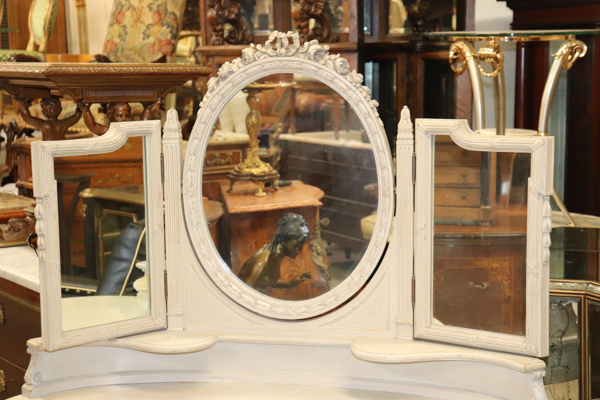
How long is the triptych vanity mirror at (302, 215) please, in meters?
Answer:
It measures roughly 1.140 meters.
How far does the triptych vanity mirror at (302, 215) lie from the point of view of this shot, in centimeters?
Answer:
233.4 centimeters, roughly.
